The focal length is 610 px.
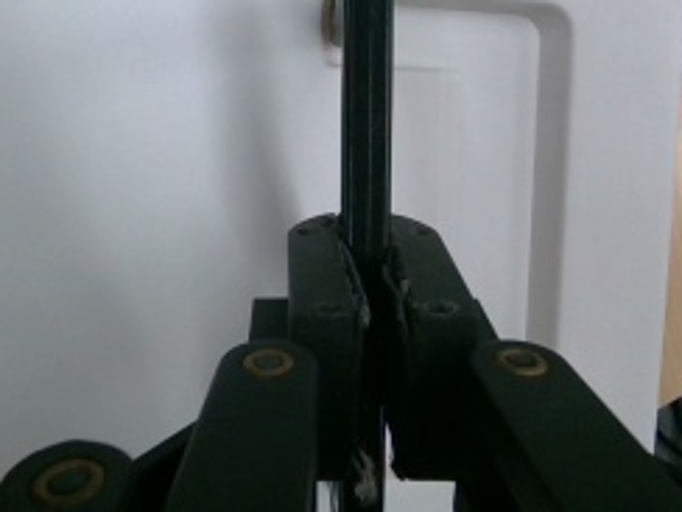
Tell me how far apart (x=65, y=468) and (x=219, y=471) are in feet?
0.052

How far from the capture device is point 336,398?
0.262 ft

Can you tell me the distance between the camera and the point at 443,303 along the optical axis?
8.1 cm

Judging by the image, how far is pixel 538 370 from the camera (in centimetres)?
7.3

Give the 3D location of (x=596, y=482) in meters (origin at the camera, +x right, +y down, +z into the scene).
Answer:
(0.023, 0.020, 0.056)

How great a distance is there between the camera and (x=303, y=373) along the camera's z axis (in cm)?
7.1

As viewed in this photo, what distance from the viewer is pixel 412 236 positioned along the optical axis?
10.1cm

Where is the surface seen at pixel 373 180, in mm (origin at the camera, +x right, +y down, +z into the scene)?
(5, -12, 93)

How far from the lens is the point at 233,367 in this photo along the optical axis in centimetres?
7.2

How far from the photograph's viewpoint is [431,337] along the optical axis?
7.7 centimetres

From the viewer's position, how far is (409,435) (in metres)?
0.080

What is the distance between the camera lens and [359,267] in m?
0.095

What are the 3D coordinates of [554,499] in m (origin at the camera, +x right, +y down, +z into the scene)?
(0.018, 0.021, 0.054)
